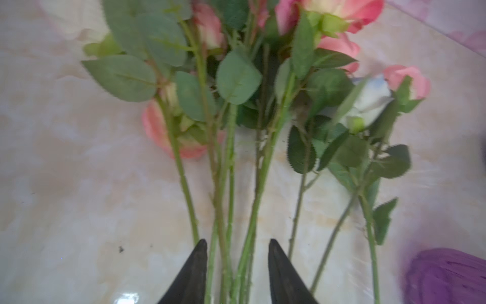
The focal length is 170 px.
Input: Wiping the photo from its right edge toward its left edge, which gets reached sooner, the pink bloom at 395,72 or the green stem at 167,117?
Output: the pink bloom
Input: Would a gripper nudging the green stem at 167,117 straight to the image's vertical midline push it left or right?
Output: right
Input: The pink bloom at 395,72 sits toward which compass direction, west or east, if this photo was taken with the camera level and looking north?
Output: east
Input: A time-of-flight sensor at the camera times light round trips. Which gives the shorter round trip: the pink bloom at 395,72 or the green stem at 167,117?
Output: the green stem
